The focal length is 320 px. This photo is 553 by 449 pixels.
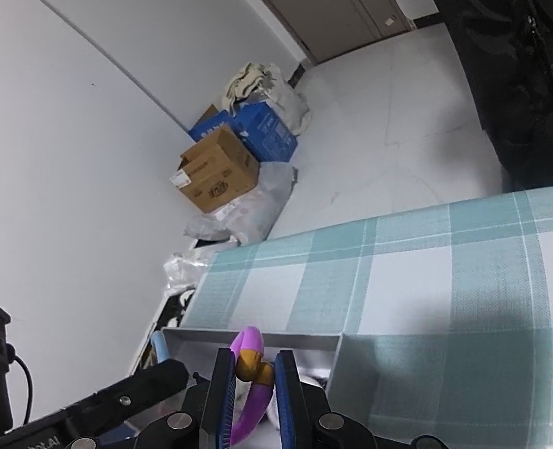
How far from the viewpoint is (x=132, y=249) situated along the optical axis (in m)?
1.069

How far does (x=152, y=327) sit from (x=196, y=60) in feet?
4.331

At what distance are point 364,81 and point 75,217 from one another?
1550 mm

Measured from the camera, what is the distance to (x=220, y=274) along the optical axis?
0.381 m

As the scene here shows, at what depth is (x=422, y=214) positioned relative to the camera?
0.856 ft

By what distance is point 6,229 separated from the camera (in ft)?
2.375

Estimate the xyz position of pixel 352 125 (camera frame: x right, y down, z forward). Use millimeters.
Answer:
(335, -443, 1337)

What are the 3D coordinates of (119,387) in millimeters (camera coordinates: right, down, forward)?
(-74, 75, 121)

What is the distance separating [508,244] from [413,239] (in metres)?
0.084

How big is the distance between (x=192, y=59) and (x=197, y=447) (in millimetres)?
1713

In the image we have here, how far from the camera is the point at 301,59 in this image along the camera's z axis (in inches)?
90.27

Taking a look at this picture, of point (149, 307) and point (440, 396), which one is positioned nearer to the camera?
point (440, 396)

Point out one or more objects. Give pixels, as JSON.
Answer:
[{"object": "purple bangle", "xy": [248, 414]}]

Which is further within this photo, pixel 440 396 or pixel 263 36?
pixel 263 36

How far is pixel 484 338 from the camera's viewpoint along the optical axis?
6.33 inches

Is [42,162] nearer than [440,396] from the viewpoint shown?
No

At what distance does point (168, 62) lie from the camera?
52.43 inches

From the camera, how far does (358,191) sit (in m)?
1.026
